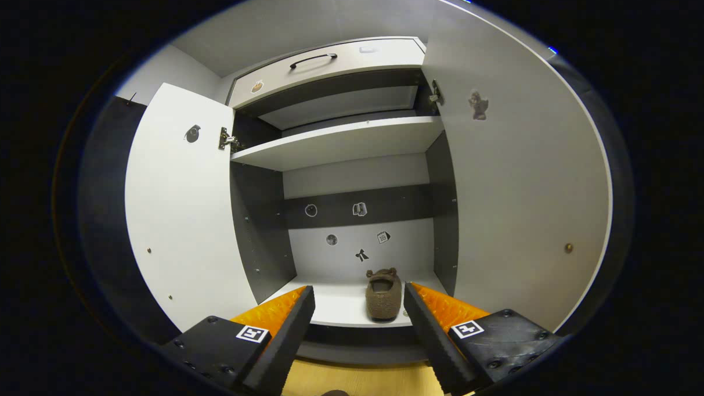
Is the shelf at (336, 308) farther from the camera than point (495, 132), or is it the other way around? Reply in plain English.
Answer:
The shelf at (336, 308) is farther.
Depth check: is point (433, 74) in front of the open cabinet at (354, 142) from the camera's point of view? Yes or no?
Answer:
yes
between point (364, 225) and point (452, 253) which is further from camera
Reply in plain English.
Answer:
That would be point (364, 225).
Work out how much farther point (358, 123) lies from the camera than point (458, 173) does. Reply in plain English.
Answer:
Something like 0.048 meters.
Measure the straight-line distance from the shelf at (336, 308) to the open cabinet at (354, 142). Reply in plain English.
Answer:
Straight line: 0.457 meters.
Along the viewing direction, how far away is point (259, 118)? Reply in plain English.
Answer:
About 0.477 meters.
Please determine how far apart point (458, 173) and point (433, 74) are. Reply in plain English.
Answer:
Approximately 0.218 meters.
